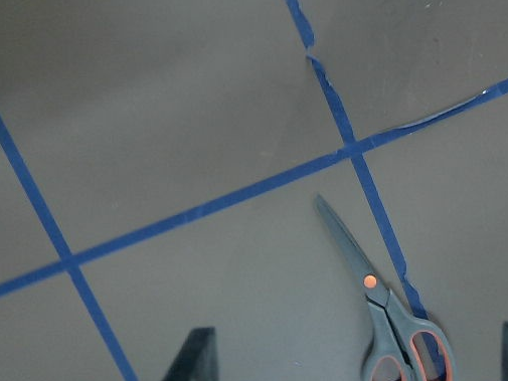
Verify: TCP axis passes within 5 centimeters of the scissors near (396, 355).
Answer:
No
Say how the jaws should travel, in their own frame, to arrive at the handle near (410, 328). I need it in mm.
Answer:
It's 57 millimeters right, 91 millimeters down and 203 millimeters forward in the gripper's frame.
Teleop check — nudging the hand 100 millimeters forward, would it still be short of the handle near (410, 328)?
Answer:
Yes
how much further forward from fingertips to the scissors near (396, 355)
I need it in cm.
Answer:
The scissors near (396, 355) is 21 centimeters ahead.
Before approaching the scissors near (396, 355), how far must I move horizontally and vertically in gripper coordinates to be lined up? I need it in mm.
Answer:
Move 47 millimeters right and 116 millimeters down.
